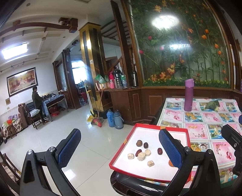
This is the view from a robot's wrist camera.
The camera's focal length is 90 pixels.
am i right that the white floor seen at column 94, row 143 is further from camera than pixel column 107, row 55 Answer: no
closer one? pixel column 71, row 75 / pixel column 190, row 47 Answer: pixel column 190, row 47
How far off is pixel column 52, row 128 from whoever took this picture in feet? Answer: 7.0
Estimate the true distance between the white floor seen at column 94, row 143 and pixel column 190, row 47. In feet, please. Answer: 7.5
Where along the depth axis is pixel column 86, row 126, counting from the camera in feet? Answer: 6.9
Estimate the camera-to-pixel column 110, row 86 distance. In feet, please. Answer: 6.4
